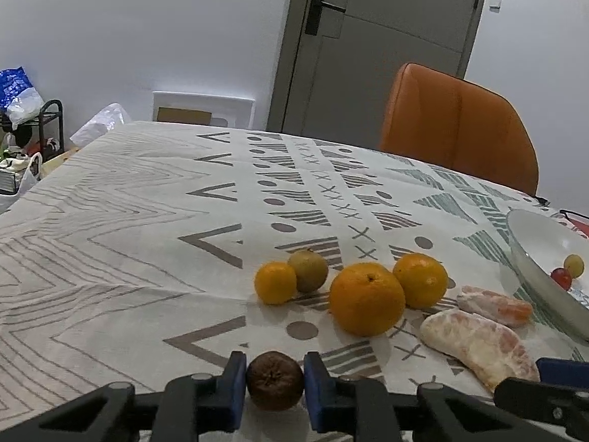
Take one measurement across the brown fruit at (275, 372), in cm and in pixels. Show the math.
Physical size ≈ 2.2 cm
Opposite edges: (275, 351), (275, 411)
Apparent size = 411 - 351 = 60 px
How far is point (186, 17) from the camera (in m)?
1.306
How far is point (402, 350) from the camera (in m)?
0.206
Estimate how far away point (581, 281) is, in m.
0.318
